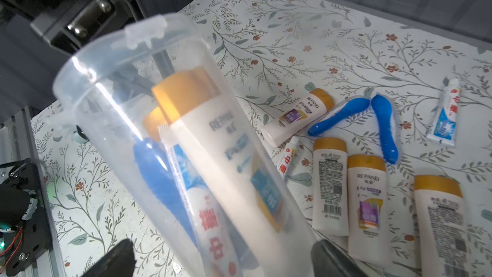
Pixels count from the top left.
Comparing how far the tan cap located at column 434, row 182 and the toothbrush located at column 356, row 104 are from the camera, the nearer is the tan cap.
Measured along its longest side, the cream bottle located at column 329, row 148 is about 120 mm.
